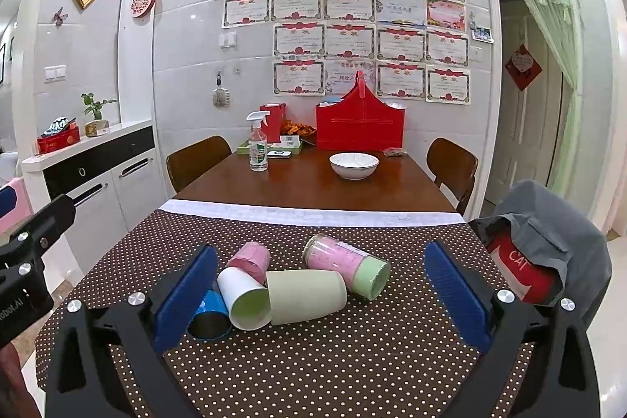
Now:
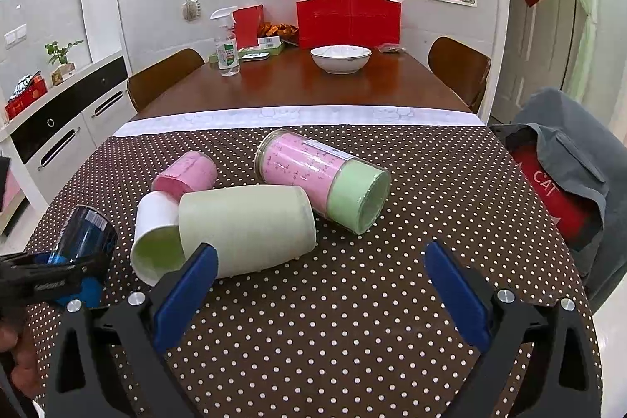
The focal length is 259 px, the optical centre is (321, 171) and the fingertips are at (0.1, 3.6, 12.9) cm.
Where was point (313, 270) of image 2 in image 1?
[342, 321]
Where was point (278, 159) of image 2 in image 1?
[320, 254]
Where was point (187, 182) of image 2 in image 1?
[257, 263]
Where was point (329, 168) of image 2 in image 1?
[354, 261]
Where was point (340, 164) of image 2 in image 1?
[361, 259]
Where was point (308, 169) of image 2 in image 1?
[341, 261]
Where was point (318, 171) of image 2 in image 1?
[347, 262]
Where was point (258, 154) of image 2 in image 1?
[305, 250]
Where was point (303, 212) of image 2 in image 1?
[340, 286]
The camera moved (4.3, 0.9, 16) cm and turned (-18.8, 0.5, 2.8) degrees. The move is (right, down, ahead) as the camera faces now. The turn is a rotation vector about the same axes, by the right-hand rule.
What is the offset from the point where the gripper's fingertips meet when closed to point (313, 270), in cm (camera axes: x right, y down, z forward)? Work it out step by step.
Same point in image 1: (342, 321)
Lens distortion: too large to triangulate
Depth ≈ 22.6 cm
Right of the camera ≈ -0.8 cm
Down from the camera ≈ 9.1 cm
From the fingertips = (right, down, depth) - fingertips = (-0.8, 9.1, 22.6) - (0.1, 3.6, 12.9) = (-0.9, 5.5, 9.7) cm
Between the fingers? no
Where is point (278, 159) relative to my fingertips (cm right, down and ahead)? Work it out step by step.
Same point in image 1: (320, 254)
Lens distortion: small
Without the rotation = (320, 254) rotated by (18.8, -0.5, -2.8) degrees = (320, 166)
Shift in x = 320 - 278 = 42 px
Pixels from centre = 320 - 321 = -1 px
Depth = (focal length · move right - pixels from centre · move ahead) / shift = (259 · 4.3 - (-1) · 16) / 42 = (1113.7 - (-16)) / 42 = 1129.7 / 42 = 26.9 cm
Right of the camera = (x - centre x) · depth / focal length = (278 - 321) · 26.9 / 259 = -4.5 cm
Down from the camera = (y - centre y) · depth / focal length = (159 - 171) · 26.9 / 259 = -1.2 cm
From the fingertips = (right, down, depth) - fingertips = (-4.5, -1.2, 26.9) - (0.1, 3.6, 12.9) = (-4.6, -4.8, 14.0) cm
Between the fingers? no
